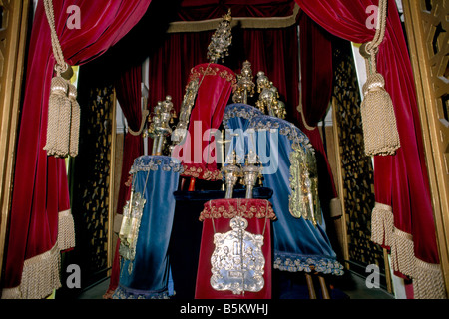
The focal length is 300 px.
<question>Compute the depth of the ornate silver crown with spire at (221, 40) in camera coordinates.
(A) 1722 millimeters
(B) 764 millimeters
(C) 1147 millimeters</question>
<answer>A</answer>
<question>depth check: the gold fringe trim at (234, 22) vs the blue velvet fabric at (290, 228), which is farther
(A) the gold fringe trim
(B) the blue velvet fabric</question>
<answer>A</answer>
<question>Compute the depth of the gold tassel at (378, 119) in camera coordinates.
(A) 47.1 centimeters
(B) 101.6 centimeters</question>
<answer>B</answer>
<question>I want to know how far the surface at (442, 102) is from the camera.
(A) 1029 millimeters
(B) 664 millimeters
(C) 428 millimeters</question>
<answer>A</answer>
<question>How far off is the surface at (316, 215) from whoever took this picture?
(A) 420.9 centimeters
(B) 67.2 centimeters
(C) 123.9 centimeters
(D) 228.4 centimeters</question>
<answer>C</answer>
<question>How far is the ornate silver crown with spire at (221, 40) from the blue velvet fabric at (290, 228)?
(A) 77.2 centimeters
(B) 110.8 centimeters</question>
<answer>B</answer>
